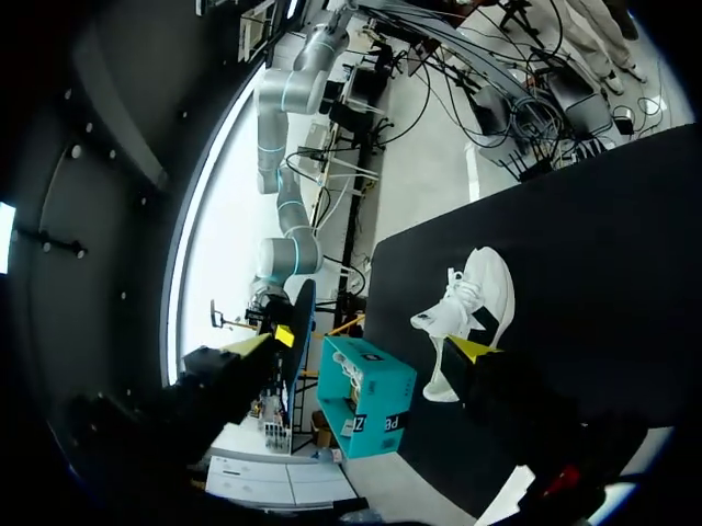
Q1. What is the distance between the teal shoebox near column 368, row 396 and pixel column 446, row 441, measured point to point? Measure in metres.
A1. approx. 0.223 m

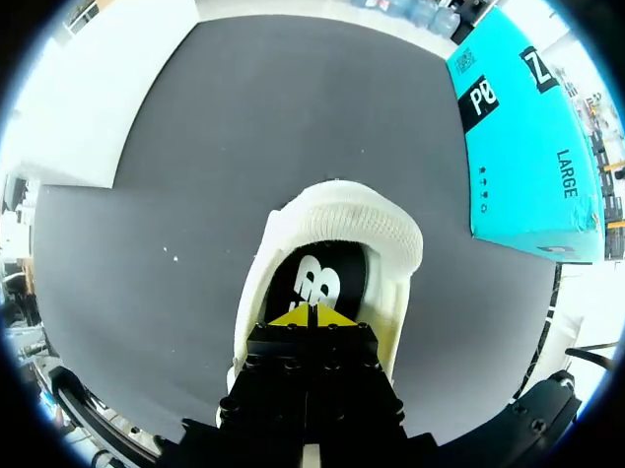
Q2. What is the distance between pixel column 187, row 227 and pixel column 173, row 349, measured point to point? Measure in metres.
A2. approx. 0.126 m

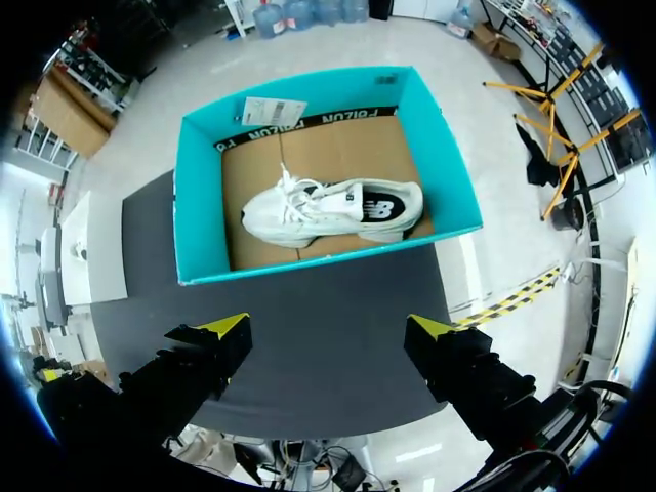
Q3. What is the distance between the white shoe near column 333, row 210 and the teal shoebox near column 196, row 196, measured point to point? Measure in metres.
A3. approx. 0.229 m

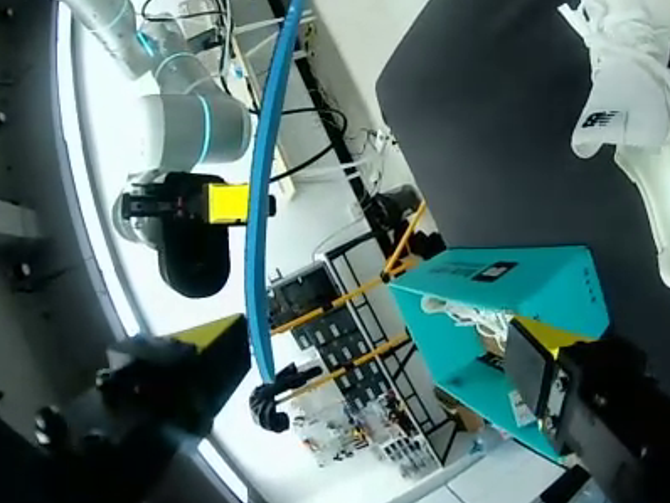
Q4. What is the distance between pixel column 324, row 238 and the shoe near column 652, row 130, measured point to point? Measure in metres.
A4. approx. 3.191 m

